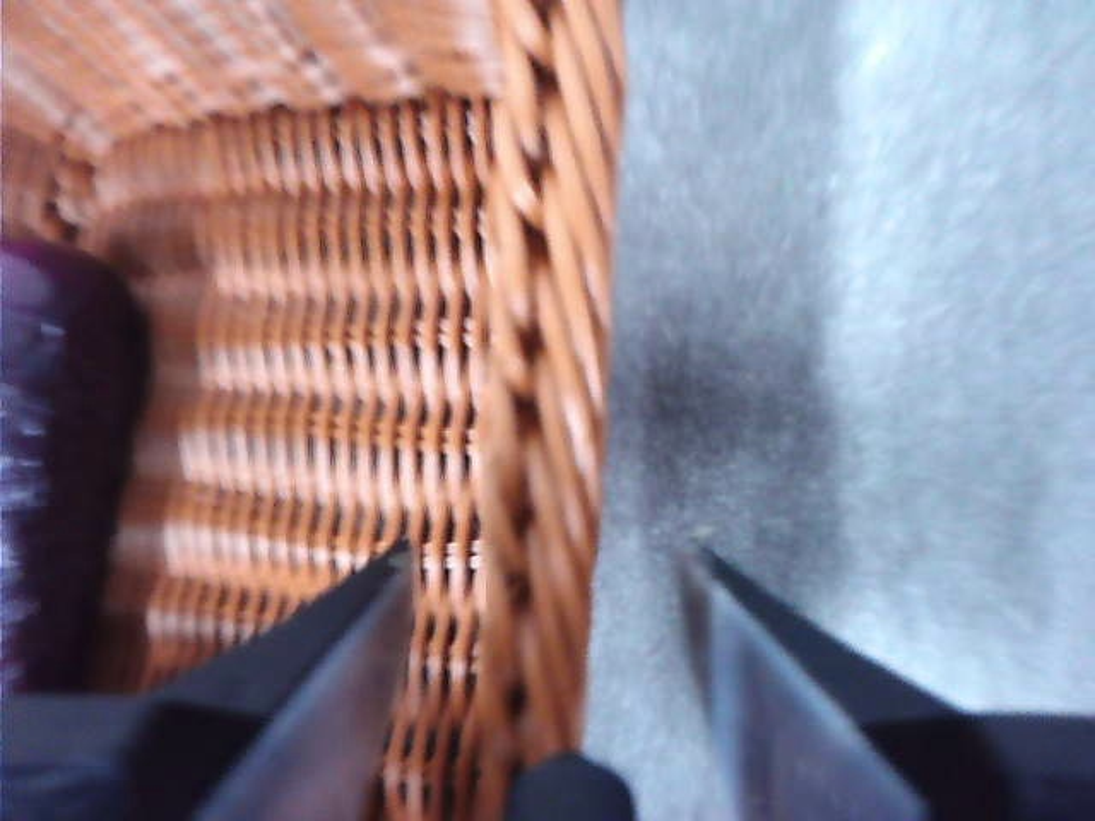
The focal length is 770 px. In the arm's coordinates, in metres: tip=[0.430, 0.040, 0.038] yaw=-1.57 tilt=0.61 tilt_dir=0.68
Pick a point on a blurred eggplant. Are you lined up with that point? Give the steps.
Blurred eggplant: at (52, 464)
Spot straight below the gripper: (607, 546)
Gap right in the picture: about -0.095 m
Gap up in the picture: about 0.015 m
Picture right, in the arm's axes = (cos(yaw), sin(yaw)) = (cos(-1.57), sin(-1.57)) = (0.001, -1.000)
Picture up, in the arm's axes = (-sin(yaw), cos(yaw)) = (1.000, 0.001)
Move = gap right * picture right + gap up * picture up = -0.095 * (0.001, -1.000) + 0.015 * (1.000, 0.001) = (0.015, 0.095) m
Goal = tip + move = (0.430, 0.040) + (0.015, 0.095) = (0.445, 0.135) m
Length of the move = sqrt(0.015^2 + 0.095^2) = 0.096 m
Lined up (within 0.02 m)? 0.096 >= 0.02, so no
